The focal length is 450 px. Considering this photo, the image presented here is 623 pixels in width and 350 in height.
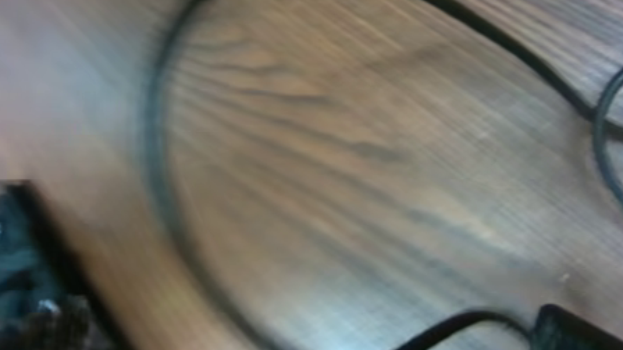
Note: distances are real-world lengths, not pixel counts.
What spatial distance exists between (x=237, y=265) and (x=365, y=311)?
0.079 m

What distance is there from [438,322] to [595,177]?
8.7 centimetres

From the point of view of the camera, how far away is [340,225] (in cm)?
22.3

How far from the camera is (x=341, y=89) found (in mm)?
222

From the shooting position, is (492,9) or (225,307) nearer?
(492,9)

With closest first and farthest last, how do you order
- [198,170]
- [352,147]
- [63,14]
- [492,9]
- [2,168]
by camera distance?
[492,9] < [352,147] < [198,170] < [63,14] < [2,168]

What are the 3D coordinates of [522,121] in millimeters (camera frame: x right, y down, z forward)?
(85, -22, 181)

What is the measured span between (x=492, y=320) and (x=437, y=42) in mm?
121

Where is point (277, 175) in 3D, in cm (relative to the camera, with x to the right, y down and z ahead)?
(-1.8, 0.0, 24.1)

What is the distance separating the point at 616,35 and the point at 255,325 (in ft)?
0.704

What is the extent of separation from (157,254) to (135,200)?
0.040 metres

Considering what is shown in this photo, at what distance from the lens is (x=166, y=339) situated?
283 millimetres

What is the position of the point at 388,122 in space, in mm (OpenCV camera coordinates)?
(36, -24, 210)

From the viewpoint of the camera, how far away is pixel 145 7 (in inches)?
11.64

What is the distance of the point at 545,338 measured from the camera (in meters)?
0.089

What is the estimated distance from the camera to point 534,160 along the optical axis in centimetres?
17.9

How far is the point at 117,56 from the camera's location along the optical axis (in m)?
0.309

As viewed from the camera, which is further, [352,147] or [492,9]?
[352,147]

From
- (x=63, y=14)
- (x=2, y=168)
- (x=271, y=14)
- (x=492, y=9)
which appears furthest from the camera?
(x=2, y=168)

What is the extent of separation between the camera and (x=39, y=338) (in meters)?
0.077

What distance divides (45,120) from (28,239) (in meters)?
0.096

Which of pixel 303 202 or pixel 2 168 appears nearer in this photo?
pixel 303 202

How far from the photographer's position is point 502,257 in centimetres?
18.5
